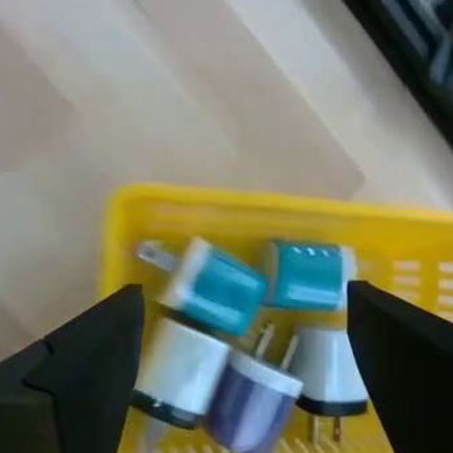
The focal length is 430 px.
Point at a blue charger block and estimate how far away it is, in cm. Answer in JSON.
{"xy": [214, 289], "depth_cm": 15.6}
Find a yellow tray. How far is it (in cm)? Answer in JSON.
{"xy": [431, 251], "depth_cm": 19.3}
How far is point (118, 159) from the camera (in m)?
0.187
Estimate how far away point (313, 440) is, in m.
0.184
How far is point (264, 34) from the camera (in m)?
0.206
